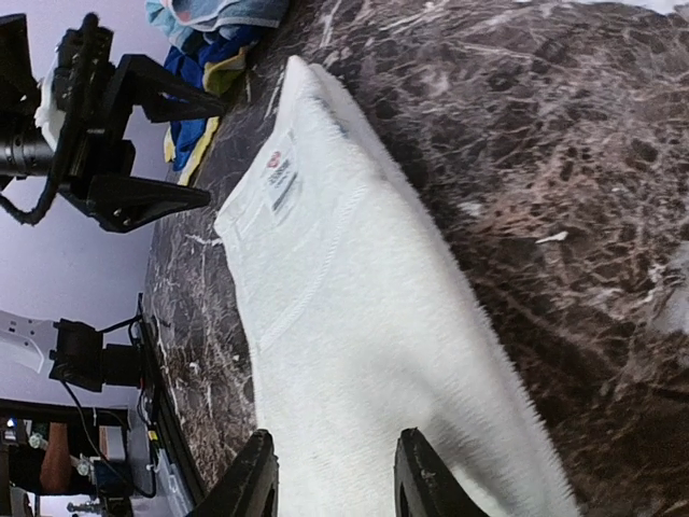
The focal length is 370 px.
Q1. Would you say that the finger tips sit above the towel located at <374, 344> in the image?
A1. no

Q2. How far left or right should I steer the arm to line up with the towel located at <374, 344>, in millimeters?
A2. right by 12 mm

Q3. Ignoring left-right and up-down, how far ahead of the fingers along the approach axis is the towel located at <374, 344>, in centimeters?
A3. 3.1 cm

